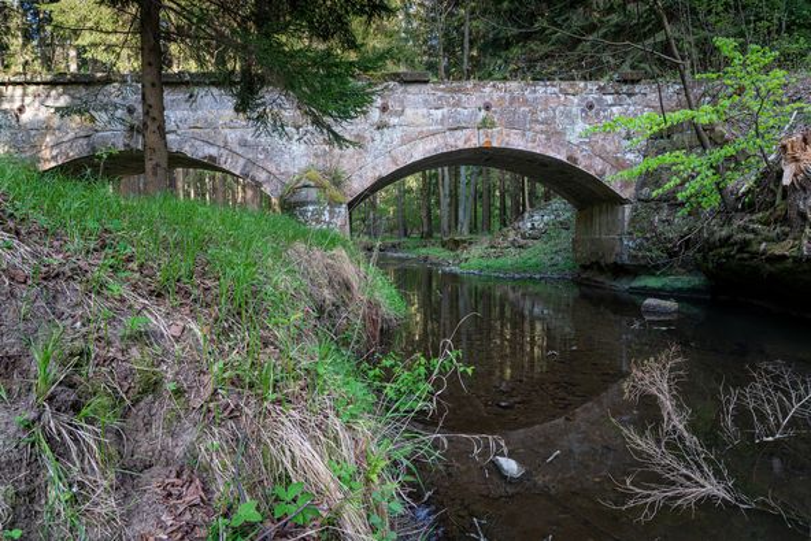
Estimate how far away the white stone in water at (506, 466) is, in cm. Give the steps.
Endpoints: (493, 457), (522, 476)
Real span ~ 17.2 cm
Span in the image = sqrt((522 - 493)**2 + (476 - 457)**2) = 35 px
Focal length ~ 460 px
Distance from the camera = focal length * real span / span in the image = 460 * 17.2 / 35 = 226.1 cm
